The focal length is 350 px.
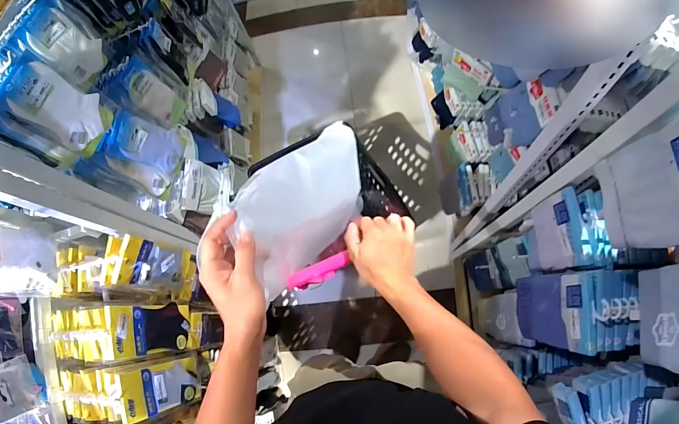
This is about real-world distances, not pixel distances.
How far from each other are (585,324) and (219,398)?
1.672 ft

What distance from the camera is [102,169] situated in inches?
23.54

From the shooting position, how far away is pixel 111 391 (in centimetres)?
44.8

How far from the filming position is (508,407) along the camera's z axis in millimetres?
310

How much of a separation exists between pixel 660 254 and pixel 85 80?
1.18 metres

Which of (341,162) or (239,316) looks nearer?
(239,316)

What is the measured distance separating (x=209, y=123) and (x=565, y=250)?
1.03 m

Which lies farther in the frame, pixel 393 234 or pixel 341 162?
pixel 341 162

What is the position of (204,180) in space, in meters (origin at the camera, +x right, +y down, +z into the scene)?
(-0.369, -0.097, 0.905)

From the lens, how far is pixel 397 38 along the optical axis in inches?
79.13

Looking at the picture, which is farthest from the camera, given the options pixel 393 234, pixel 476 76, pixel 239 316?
pixel 476 76

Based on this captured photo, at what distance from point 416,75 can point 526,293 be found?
5.312 feet

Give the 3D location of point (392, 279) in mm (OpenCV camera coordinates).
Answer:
(76, 95, 481)

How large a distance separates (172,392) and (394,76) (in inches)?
75.91

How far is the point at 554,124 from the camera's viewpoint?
504 mm

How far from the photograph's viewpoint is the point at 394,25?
199.4 centimetres

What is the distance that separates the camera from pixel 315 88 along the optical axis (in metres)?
2.02

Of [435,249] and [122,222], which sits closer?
[122,222]

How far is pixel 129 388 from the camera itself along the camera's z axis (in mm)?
457

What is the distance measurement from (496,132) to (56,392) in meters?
1.28

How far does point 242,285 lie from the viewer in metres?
0.35

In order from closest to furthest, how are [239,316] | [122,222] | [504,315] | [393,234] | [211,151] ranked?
[239,316], [393,234], [122,222], [504,315], [211,151]

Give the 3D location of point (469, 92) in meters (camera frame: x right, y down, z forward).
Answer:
(0.395, -0.388, 0.984)
